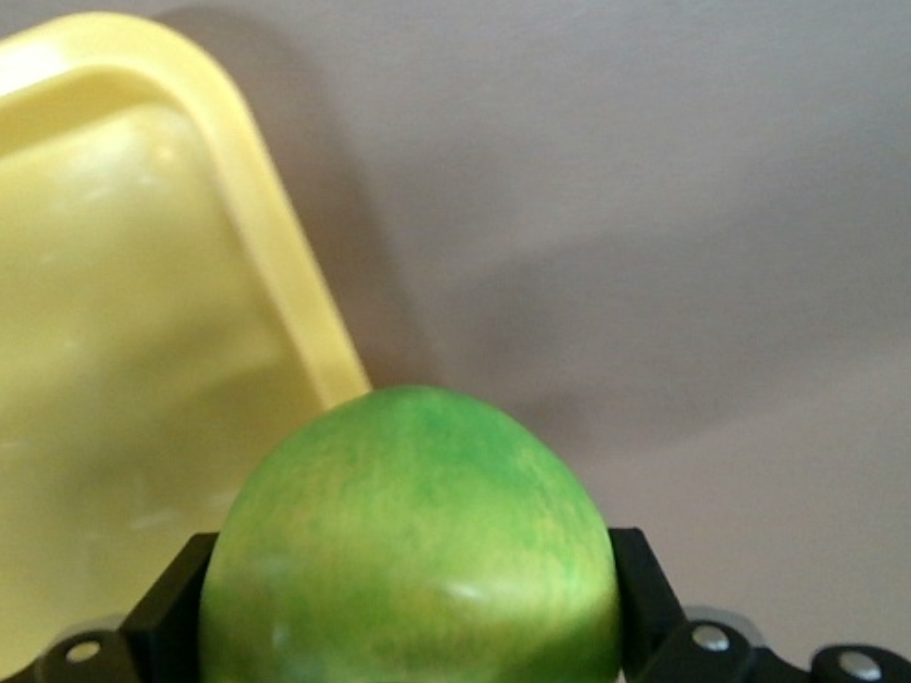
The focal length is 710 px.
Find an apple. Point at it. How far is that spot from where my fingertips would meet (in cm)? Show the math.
Where the fingertips would meet: pixel (418, 550), depth ≈ 16.4 cm
Apple: pixel (416, 555), depth ≈ 11.0 cm
Ahead = object depth - fingertip depth = 11.0 - 16.4 = -5.4 cm
Right of the fingertips ≈ 0.3 cm
Down from the fingertips ≈ -1.9 cm
Straight-line distance = sqrt(ahead^2 + right^2 + down^2) = sqrt((-5.4)^2 + 0.3^2 + (-1.9)^2) = 5.7 cm
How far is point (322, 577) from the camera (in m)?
0.110
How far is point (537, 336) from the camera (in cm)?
23.9
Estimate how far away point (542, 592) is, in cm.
11.4
